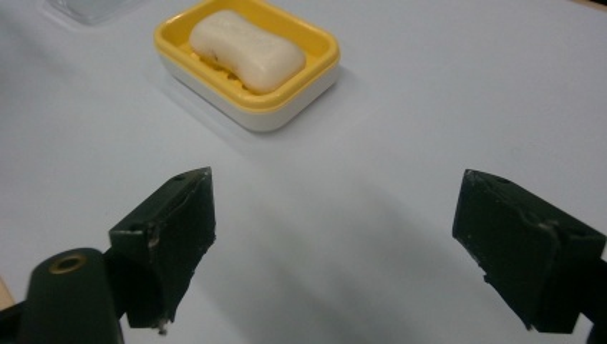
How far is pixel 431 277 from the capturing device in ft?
0.568

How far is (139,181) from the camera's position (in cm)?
20.8

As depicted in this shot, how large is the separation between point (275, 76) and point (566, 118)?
22.4 centimetres

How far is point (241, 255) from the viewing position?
18.0 centimetres

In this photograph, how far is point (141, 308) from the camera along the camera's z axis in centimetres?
6.7

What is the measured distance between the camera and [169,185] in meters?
0.082

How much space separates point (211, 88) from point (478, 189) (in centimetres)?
18.2

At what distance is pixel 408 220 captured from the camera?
0.192 m

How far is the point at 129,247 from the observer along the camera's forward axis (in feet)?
0.208

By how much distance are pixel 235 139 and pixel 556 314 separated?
199mm

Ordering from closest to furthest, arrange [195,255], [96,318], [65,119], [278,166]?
[96,318] → [195,255] → [278,166] → [65,119]

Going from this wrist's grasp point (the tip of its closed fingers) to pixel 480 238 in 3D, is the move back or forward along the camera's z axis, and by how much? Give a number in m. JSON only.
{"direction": "back", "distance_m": 0.031}

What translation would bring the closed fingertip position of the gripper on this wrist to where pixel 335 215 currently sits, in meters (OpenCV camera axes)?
(0.011, 0.021, 0.081)

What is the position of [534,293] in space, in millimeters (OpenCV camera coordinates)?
(50, 26, 66)

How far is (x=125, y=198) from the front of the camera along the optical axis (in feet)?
0.659

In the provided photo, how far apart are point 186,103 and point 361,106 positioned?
5.43 inches

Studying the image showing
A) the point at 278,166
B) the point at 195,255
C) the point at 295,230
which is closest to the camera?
the point at 195,255

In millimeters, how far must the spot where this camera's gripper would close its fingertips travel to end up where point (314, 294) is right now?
82

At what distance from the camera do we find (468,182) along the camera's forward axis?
85mm

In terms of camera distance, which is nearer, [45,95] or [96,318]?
[96,318]

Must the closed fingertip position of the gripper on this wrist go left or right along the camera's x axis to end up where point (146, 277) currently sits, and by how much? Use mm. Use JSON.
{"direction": "left", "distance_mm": 42}

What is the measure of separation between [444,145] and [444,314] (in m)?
0.116

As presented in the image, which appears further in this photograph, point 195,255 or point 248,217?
point 248,217

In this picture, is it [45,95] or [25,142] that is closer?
[25,142]

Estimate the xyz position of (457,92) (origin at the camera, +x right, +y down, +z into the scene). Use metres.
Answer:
(0.126, -0.065, 0.253)

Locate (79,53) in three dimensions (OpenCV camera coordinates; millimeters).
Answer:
(-204, -107, 281)

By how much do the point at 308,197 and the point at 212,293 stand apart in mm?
79
